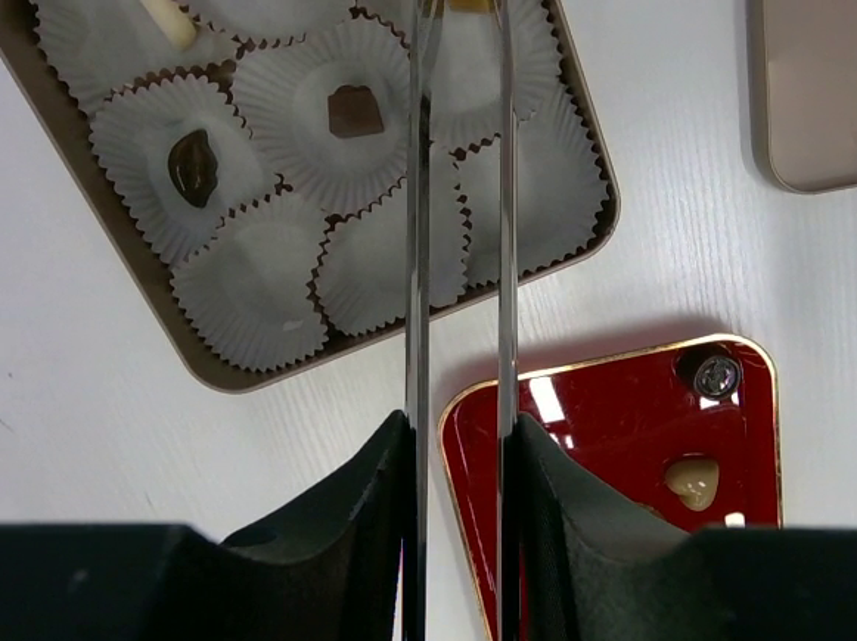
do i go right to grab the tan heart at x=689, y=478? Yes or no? Yes.
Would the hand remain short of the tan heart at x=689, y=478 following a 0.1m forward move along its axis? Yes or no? No.
